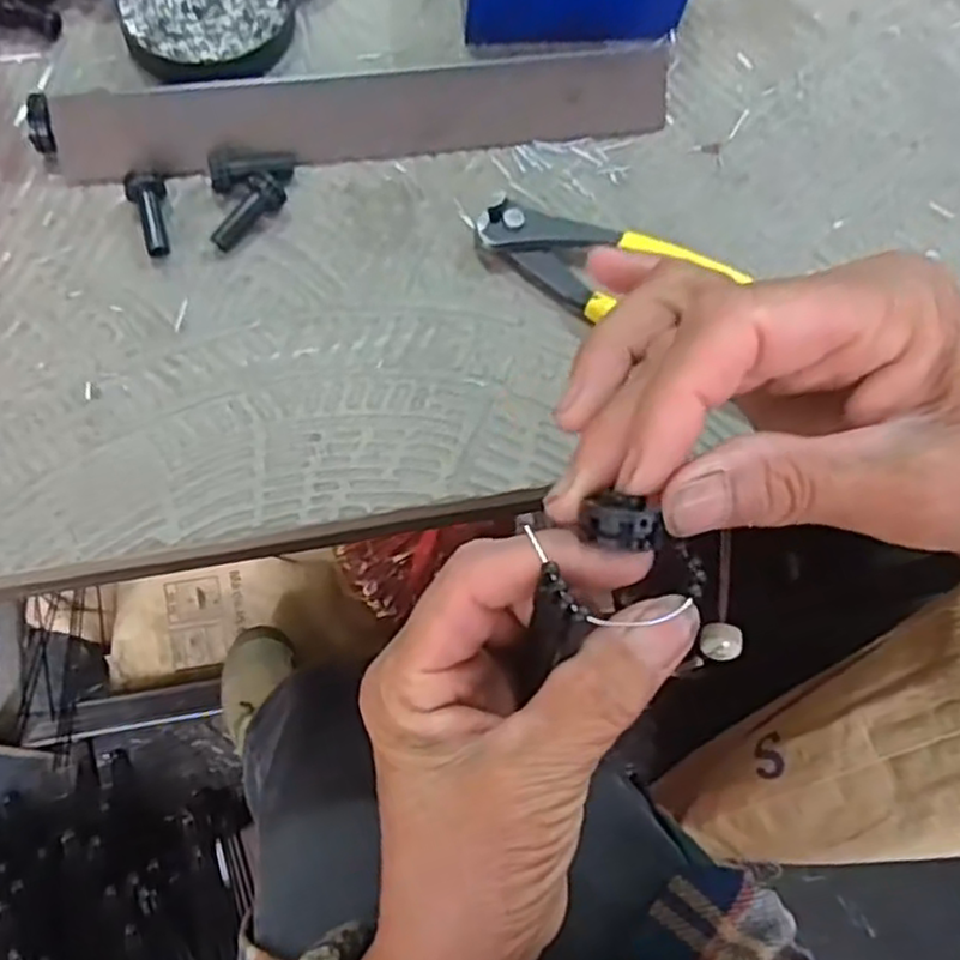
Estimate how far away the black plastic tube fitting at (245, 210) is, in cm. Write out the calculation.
Edges: (276, 177), (221, 253)
Real span ≈ 4.2 cm
Apparent span = √((276 - 221)² + (253 - 177)²) = 94 px
Focal length ≈ 840 px
Distance from the camera = focal length · real span / apparent span = 840 · 4.2 / 94 = 37.5 cm
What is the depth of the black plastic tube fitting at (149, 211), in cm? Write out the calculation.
Edges: (145, 174), (153, 259)
Real span ≈ 3.8 cm
Apparent span = √((153 - 145)² + (259 - 174)²) = 85 px
Distance from the camera = focal length · real span / apparent span = 840 · 3.8 / 85 = 37.6 cm
